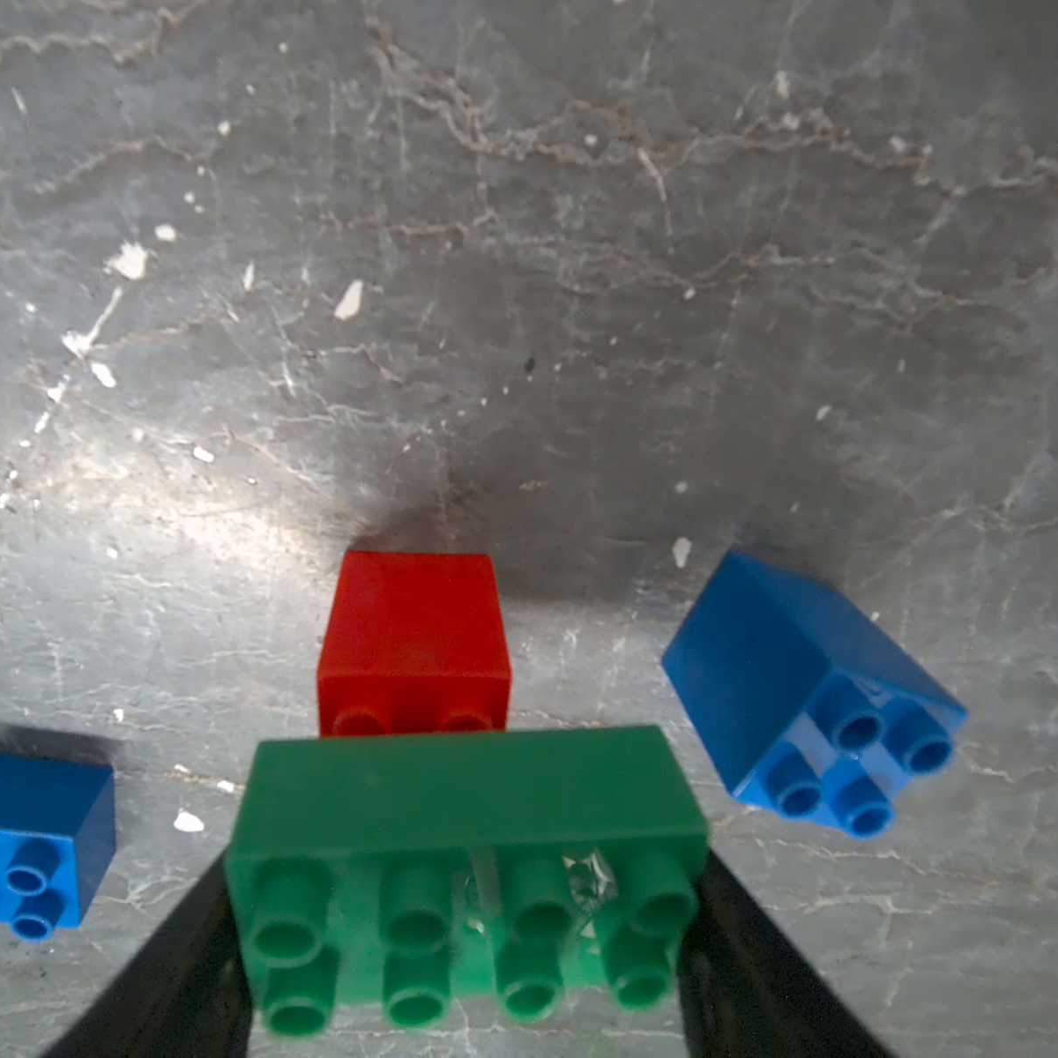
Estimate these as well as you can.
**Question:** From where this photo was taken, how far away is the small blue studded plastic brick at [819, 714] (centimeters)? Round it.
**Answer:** 10 cm

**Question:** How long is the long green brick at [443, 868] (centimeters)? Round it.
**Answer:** 6 cm

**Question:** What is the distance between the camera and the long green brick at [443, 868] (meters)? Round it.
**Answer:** 0.07 m

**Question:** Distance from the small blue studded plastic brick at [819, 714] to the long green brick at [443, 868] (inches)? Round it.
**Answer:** 3 in

